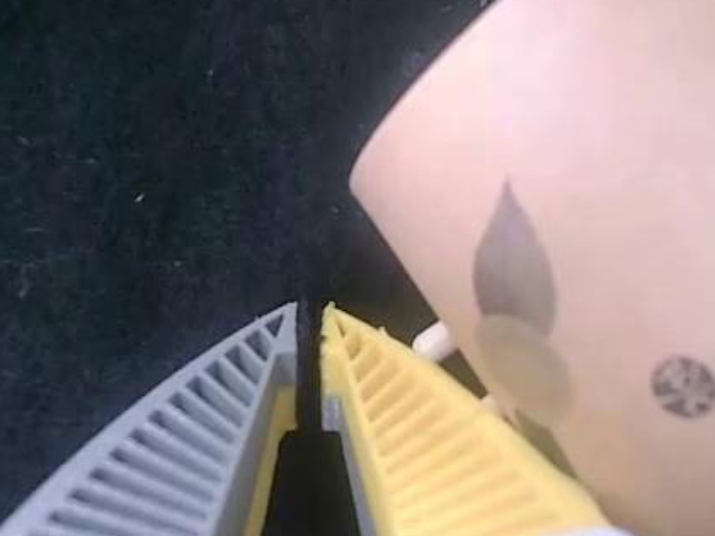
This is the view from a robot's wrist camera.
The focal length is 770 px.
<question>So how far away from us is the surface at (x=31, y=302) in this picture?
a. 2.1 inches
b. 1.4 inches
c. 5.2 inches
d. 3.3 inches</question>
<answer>c.</answer>
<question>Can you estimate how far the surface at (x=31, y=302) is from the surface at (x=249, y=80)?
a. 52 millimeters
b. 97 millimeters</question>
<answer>a.</answer>
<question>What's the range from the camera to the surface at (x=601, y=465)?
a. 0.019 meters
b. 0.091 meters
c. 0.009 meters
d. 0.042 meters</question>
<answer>b.</answer>
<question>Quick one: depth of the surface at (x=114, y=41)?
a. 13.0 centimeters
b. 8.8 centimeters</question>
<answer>a.</answer>
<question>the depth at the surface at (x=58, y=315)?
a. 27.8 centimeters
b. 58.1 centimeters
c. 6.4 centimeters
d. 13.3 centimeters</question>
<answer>d.</answer>
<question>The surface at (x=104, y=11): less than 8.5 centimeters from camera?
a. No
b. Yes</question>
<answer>a.</answer>
